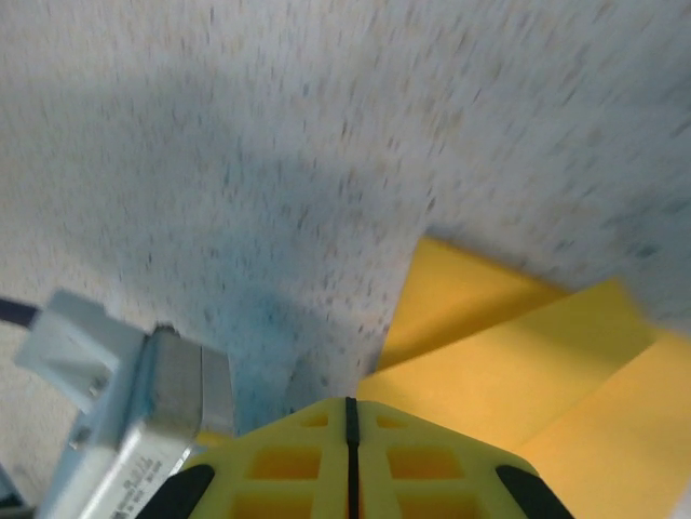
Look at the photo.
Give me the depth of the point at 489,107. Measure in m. 0.135 m.
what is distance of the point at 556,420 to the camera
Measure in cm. 12.9 cm.
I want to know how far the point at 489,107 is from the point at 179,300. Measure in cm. 19.2 cm.
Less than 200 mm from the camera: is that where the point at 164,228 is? No.
